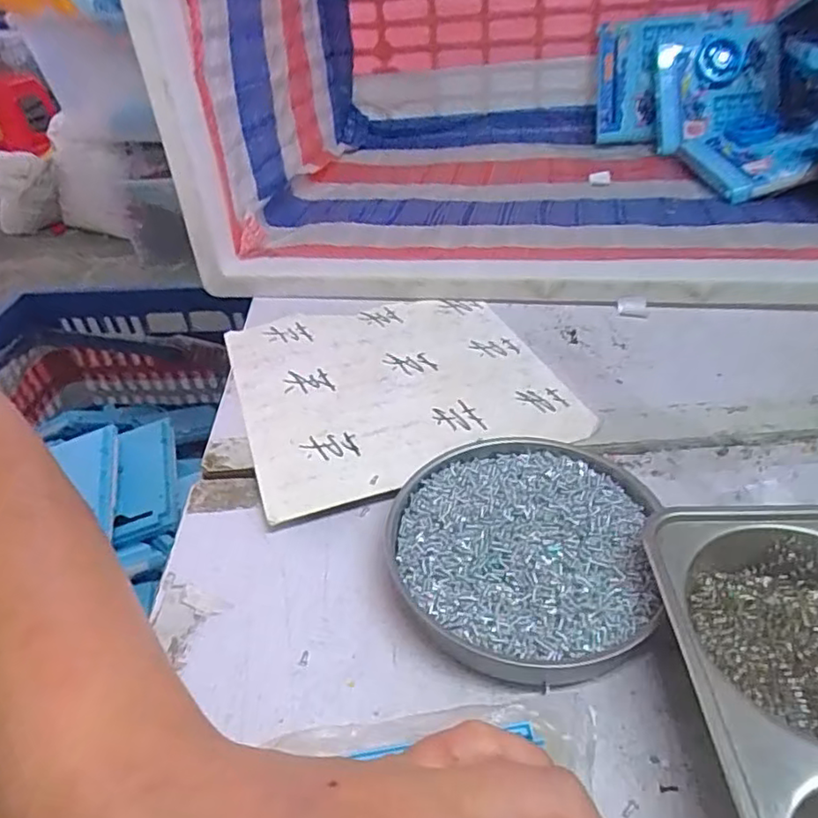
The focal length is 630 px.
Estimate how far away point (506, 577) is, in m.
0.31
